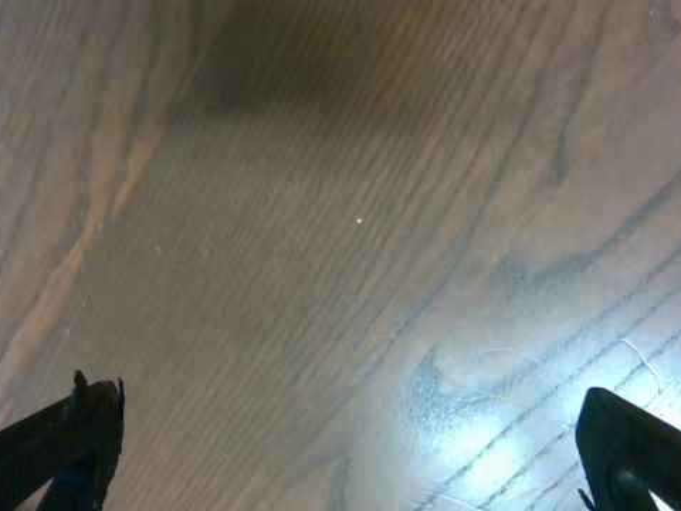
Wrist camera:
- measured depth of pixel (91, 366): 28 centimeters.
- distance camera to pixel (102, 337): 27 centimeters.
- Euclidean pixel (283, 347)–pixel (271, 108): 12 centimeters.
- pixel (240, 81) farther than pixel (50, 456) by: 16 centimeters.
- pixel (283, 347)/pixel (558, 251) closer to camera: Pixel (558, 251).
